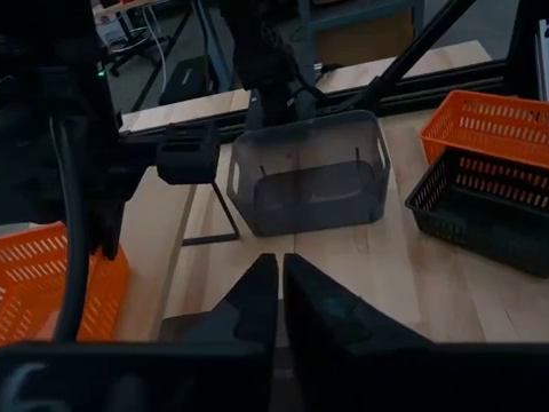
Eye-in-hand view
Estimate depth: the point at x=483, y=337. Answer in mm.
Answer:
364
Is the point at x=88, y=107 in excess of 90 millimetres from the lens?
Answer:
yes
Looking at this photo, what's the depth of the point at x=427, y=42, in mm?
Answer:
563
By how much does the camera's distance to the point at x=113, y=82 exceed its distance to the point at x=104, y=125, in mm?
Answer:
3100
If I'm looking through this camera, how far away is the point at x=23, y=272, in mm?
Answer:
325
Camera-to-point at x=439, y=31 range, in mm?
Answer:
546
How far off is the point at x=427, y=42 from the point at x=88, y=107, in mm?
Answer:
531
Estimate, in the real 3D scene, the distance from the point at x=104, y=125 to the point at x=23, y=272. Answer in mm.
Answer:
213
